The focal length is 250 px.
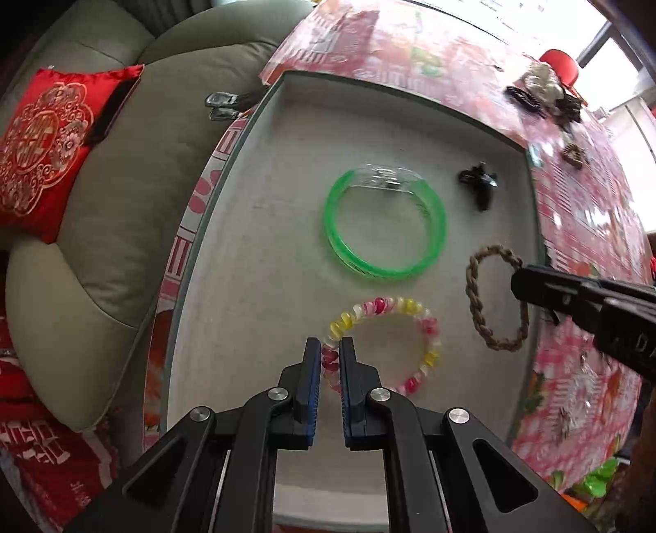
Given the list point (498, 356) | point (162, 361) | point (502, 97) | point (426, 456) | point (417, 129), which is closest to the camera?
point (426, 456)

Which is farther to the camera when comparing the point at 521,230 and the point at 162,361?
the point at 521,230

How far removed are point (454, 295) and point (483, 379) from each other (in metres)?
0.065

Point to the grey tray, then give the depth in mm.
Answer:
(263, 254), 150 mm

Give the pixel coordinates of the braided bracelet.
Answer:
(478,303)

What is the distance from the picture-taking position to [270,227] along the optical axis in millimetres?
152

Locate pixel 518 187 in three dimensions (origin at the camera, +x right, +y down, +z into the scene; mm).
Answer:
(156, -77, 158)

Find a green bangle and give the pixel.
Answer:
(386,225)

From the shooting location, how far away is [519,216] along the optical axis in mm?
156

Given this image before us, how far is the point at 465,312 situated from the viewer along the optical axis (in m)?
0.150

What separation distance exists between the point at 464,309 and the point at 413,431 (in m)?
0.113

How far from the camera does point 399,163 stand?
165 millimetres

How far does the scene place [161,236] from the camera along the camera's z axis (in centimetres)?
28.8

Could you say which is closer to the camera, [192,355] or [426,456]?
[426,456]

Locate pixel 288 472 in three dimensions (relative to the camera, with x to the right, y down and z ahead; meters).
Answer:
(-0.028, 0.125, 0.128)

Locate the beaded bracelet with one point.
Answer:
(386, 348)

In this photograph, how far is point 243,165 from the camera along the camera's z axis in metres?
0.141

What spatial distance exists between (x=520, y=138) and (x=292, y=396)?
0.324 metres

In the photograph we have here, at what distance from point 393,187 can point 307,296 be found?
0.304ft

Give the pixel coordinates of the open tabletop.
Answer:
[582,213]

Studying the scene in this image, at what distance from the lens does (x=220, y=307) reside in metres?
0.143

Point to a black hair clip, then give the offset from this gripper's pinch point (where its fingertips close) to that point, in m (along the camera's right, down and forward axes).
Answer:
(480, 184), offset (0.114, -0.107, 0.028)

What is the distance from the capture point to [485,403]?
0.142 metres
